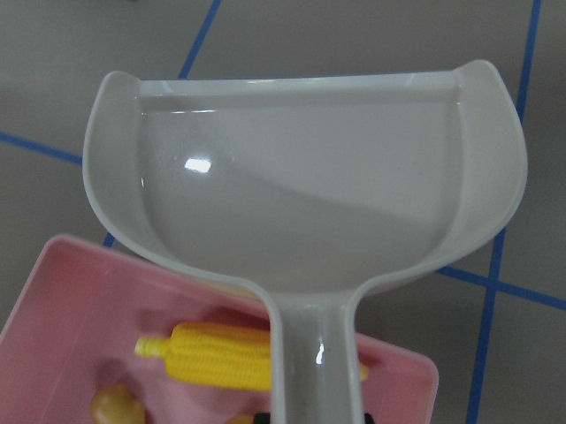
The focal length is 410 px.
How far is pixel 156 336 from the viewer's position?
405mm

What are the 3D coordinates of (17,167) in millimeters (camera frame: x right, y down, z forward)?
(-301, -53, 464)

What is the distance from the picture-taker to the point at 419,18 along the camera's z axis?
519mm

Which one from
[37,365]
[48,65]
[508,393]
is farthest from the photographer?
[48,65]

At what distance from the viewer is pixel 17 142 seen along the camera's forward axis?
474mm

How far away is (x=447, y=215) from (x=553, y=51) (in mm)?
416

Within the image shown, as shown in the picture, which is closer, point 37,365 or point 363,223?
point 363,223

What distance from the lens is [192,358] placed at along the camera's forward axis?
1.197 ft

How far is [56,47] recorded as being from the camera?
20.18 inches

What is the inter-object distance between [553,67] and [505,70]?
5.9cm

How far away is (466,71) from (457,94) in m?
0.014

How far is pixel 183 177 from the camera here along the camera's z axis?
24.8cm

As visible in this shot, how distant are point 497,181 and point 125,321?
1.163 ft

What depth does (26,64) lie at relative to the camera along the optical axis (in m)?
0.506

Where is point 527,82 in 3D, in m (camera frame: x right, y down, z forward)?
(0.293, -0.158, 0.492)

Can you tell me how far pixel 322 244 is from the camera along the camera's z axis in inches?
9.12

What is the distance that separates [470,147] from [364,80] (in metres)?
0.075

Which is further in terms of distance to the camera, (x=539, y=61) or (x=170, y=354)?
(x=539, y=61)

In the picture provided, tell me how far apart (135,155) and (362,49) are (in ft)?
1.186

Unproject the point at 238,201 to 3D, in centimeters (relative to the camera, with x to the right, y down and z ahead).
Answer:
(-2.7, -0.7, 24.3)

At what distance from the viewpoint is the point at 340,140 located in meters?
0.253

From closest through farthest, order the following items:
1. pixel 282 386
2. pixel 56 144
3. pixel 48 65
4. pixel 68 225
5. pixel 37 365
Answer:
pixel 282 386 < pixel 37 365 < pixel 68 225 < pixel 56 144 < pixel 48 65

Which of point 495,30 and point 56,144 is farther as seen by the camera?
point 495,30
